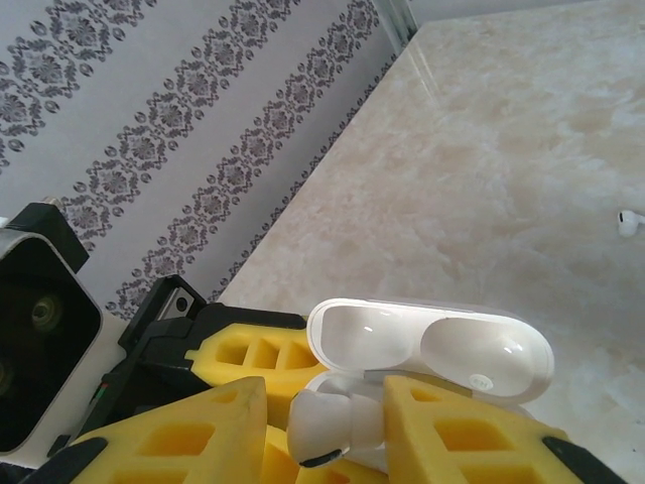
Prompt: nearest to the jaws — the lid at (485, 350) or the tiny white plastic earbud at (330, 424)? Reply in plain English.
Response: Of the lid at (485, 350) and the tiny white plastic earbud at (330, 424), the one the claw is nearest to is the tiny white plastic earbud.

